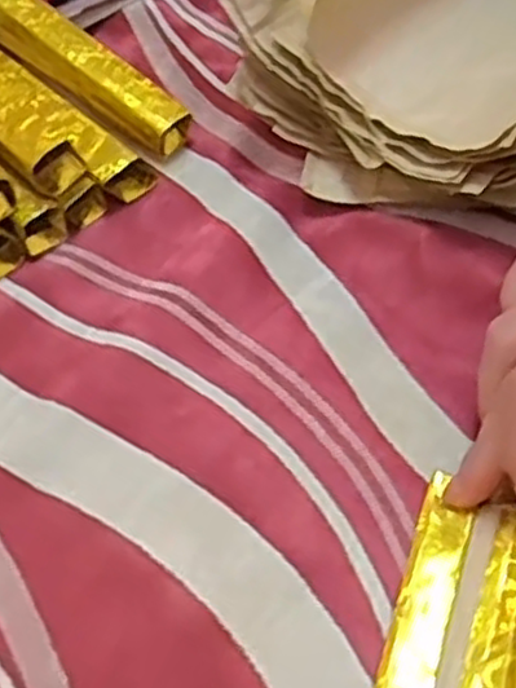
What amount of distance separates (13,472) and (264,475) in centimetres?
8.7

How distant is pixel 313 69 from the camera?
0.343 m

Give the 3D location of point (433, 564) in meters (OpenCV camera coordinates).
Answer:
(0.056, 0.068, 0.275)

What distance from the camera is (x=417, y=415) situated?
0.304 m

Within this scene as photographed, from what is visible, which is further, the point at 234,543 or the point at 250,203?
the point at 250,203

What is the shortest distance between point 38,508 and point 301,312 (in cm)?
11.6

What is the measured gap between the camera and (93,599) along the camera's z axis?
290 millimetres

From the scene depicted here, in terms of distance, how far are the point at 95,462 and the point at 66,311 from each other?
7.0 centimetres

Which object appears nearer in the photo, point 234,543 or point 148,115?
point 234,543

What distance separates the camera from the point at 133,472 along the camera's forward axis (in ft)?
1.027

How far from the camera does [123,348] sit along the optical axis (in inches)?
13.25

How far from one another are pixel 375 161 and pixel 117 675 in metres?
0.201

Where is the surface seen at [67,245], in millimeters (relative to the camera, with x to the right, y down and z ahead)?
(-81, -44, 375)

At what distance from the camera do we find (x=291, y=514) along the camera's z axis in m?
0.294

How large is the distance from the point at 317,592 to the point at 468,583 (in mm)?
47

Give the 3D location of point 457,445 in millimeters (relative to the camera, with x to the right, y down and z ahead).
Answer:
(69, 34, 296)

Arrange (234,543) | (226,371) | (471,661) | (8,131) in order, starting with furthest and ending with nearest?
(8,131) > (226,371) > (234,543) > (471,661)

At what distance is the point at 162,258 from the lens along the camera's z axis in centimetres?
36.7

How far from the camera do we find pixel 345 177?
0.355 metres

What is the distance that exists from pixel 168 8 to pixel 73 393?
0.754ft

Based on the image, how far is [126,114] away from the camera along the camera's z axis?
390mm

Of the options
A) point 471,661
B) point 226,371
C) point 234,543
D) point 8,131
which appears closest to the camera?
point 471,661
